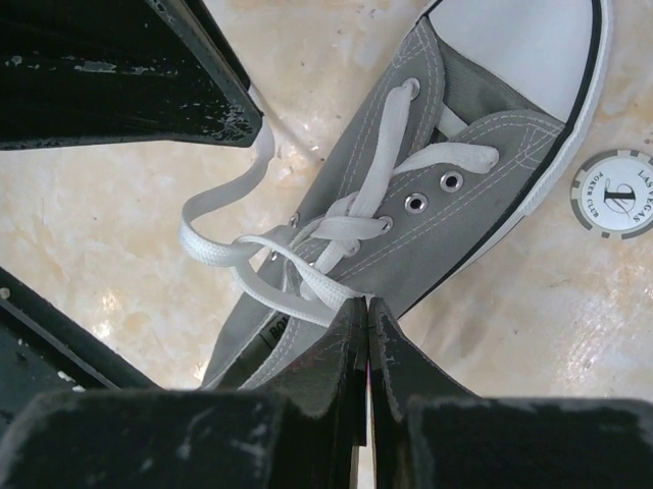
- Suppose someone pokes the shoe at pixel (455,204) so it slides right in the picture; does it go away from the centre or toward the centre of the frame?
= away from the centre
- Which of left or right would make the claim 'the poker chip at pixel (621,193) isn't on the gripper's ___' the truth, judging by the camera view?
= left
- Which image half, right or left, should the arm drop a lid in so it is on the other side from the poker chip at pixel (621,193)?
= left
